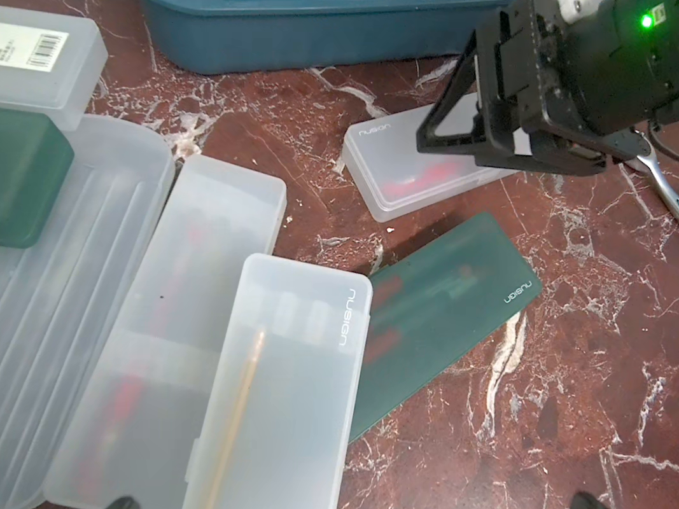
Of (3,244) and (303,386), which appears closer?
(303,386)

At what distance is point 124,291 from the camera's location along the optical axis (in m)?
0.26

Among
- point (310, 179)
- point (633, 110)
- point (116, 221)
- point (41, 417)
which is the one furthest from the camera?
point (310, 179)

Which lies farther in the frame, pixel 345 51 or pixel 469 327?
pixel 345 51

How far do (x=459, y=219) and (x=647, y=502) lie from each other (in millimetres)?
221

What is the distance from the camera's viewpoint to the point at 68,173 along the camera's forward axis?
0.27 metres

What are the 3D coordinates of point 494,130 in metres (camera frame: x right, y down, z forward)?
(0.082, -0.061, 0.224)

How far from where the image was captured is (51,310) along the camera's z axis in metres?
0.25

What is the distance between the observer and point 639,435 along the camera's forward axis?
291 millimetres

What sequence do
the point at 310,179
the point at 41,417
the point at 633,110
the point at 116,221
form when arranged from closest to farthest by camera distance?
the point at 633,110 → the point at 41,417 → the point at 116,221 → the point at 310,179

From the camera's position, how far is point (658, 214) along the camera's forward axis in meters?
0.38

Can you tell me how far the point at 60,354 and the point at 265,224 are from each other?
0.13 meters

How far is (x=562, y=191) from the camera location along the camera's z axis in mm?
373

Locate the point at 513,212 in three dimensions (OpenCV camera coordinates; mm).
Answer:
(146, -32, 353)

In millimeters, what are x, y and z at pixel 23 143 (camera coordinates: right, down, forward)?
(-174, -57, 244)

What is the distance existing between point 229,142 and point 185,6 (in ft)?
0.28

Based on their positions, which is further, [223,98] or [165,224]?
[223,98]

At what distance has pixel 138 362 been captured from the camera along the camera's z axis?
0.23m

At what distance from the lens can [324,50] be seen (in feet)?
1.14

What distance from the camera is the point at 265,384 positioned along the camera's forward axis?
0.21 meters

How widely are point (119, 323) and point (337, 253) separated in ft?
0.47

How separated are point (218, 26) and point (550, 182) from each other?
0.958ft

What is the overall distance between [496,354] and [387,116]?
0.669 ft
